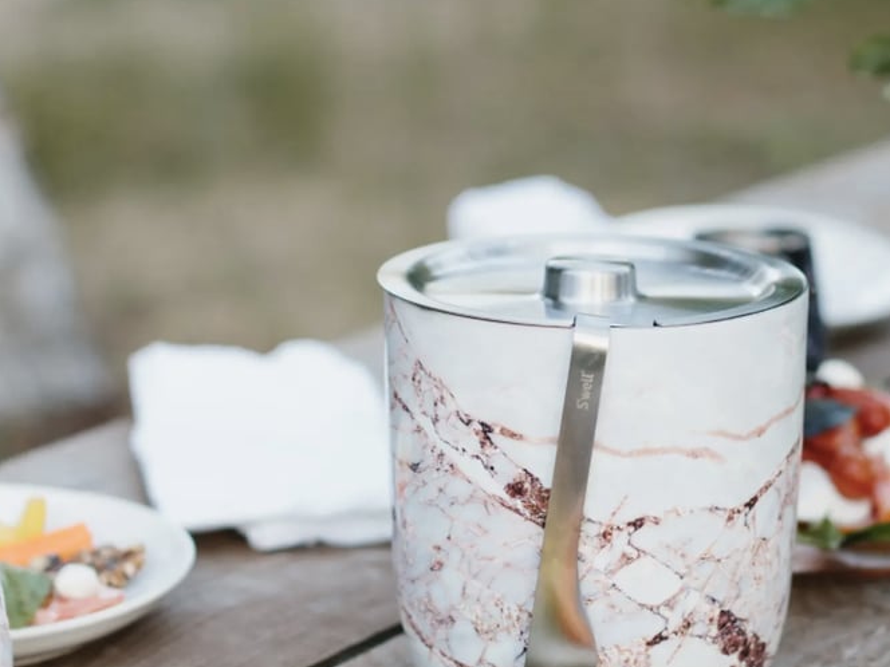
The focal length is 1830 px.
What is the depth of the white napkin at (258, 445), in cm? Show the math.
Edge pixels: (131, 445), (389, 445)
True span ≈ 16.2 cm
Span in the image = 389 - 131 = 258 px
Depth = focal length * true span / span in the image = 1830 * 16.2 / 258 = 114.9 cm
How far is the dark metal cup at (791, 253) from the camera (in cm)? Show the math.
Edge pixels: (700, 230), (815, 374)
True span ≈ 11.9 cm
Span in the image = sqrt((815 - 700)^2 + (374 - 230)^2) = 184 px
Depth = focal length * true span / span in the image = 1830 * 11.9 / 184 = 118.4 cm
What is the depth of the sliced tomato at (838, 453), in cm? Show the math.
Edge pixels: (835, 426), (861, 500)
True span ≈ 4.3 cm
Span in the image = sqrt((861 - 835)^2 + (500 - 426)^2) = 78 px
Depth = focal length * true span / span in the image = 1830 * 4.3 / 78 = 100.9 cm
